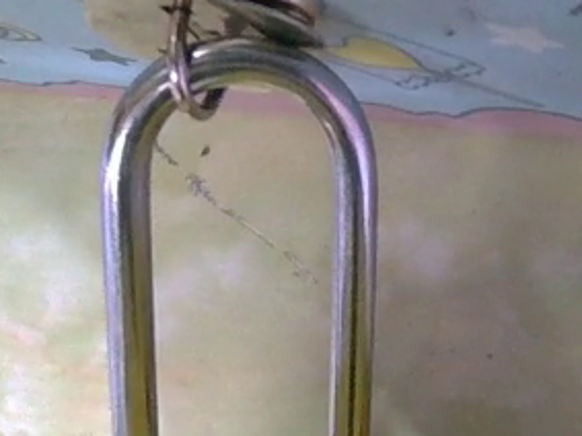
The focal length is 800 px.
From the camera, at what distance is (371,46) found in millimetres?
79

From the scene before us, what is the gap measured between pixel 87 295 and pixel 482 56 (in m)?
0.077

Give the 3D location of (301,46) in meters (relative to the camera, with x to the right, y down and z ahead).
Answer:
(0.001, -0.017, 0.080)

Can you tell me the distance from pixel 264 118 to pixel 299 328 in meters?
0.031

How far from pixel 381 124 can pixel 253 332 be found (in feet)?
0.111

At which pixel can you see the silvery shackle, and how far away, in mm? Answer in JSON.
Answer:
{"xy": [241, 260], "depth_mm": 117}

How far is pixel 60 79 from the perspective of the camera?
130 millimetres

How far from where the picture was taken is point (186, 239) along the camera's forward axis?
0.122 metres

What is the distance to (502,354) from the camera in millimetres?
98

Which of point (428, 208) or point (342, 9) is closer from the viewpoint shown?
point (342, 9)

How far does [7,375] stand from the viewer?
134 millimetres

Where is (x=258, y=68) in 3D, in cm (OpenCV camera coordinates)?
(-0.3, -1.4, 7.8)

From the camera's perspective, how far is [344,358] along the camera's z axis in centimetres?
9.1

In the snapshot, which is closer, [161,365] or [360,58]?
[360,58]

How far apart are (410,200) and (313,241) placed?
0.015 meters

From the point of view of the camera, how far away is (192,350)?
0.389 feet

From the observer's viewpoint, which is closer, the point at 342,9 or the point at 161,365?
the point at 342,9

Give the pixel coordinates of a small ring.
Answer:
(177, 87)

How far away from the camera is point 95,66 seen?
0.114 meters
